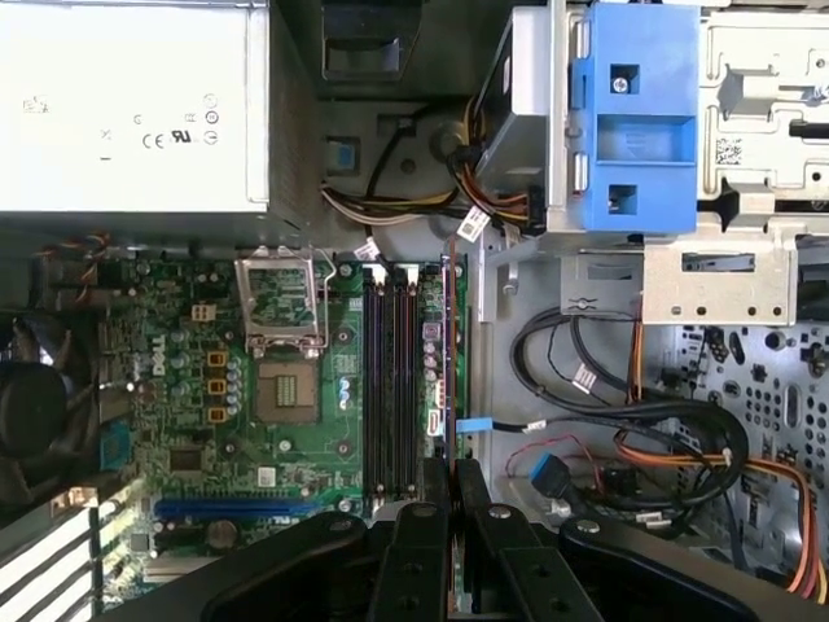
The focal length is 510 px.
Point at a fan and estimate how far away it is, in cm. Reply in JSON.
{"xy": [47, 395], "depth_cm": 24.6}
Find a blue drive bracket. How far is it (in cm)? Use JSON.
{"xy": [635, 87], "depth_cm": 18.5}
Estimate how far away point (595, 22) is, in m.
0.182
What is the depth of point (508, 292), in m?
0.322
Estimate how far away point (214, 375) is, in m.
0.335
